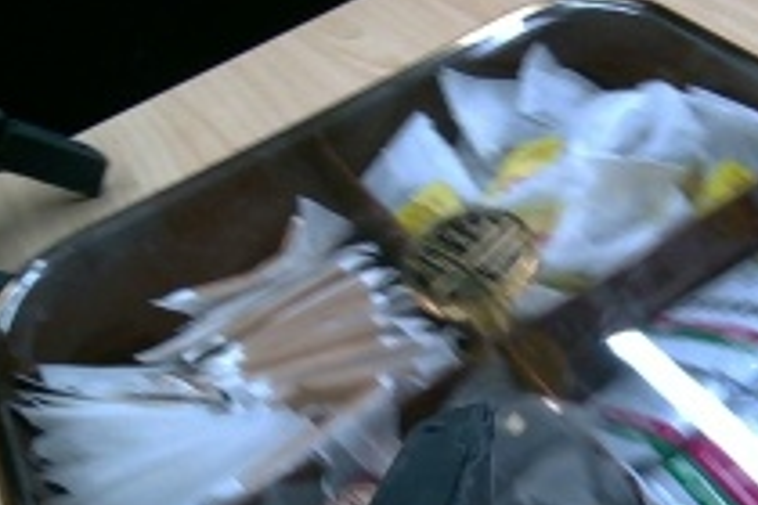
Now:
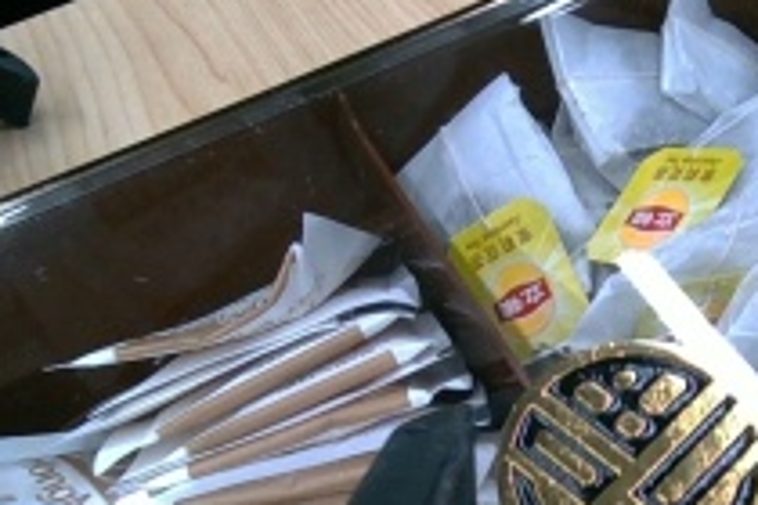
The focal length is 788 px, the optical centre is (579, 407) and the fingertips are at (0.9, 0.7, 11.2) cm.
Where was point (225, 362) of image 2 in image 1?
[259, 292]
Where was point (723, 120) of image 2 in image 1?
[561, 125]
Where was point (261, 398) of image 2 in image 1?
[284, 310]
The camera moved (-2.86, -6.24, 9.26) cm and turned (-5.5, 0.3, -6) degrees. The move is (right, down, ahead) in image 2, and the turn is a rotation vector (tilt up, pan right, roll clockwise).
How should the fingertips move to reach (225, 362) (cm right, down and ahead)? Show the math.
Match in image 1: (259, 292)
Lens distortion: small
With the camera's turn undone = (259, 292) rotated by (5.5, -0.3, 6) degrees = (266, 179)
Disparity in y = 179 - 362 = -183 px
Pixels from centre = 179 - 407 = -228 px
Depth = (focal length × move down - pixels from centre × move ahead) / disparity = (788 × (-6.24) - (-228) × 9.26) / (-183) = (-4917.12 - (-2111.28)) / (-183) = -2805.84 / (-183) = 15.3 cm
Right of the camera = (x - centre x) × depth / focal length = (225 - 579) × 15.3 / 788 = -6.9 cm
Down from the camera = (y - centre y) × depth / focal length = (362 - 407) × 15.3 / 788 = -0.9 cm
Offset = (right, down, depth) - fingertips = (-6.9, -0.9, 15.3) - (0.9, 0.7, 11.2) = (-7.8, -1.6, 4.1) cm
Between the fingers? no
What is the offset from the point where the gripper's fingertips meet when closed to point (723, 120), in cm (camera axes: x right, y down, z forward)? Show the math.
Match in image 1: (561, 125)
Lens distortion: small
With the camera's turn undone = (561, 125) rotated by (5.5, -0.3, 6) degrees = (591, 36)
Disparity in x = 591 - 723 = -132 px
Pixels from centre = 591 - 579 = 12 px
Depth = (focal length × move right - pixels from centre × move ahead) / disparity = (788 × (-2.86) - 12 × 9.26) / (-132) = (-2253.68 - 111.12) / (-132) = -2364.8 / (-132) = 17.9 cm
Right of the camera = (x - centre x) × depth / focal length = (723 - 579) × 17.9 / 788 = 3.3 cm
Down from the camera = (y - centre y) × depth / focal length = (120 - 407) × 17.9 / 788 = -6.5 cm
Offset = (right, down, depth) - fingertips = (3.3, -6.5, 17.9) - (0.9, 0.7, 11.2) = (2.4, -7.2, 6.7) cm
Between the fingers? no
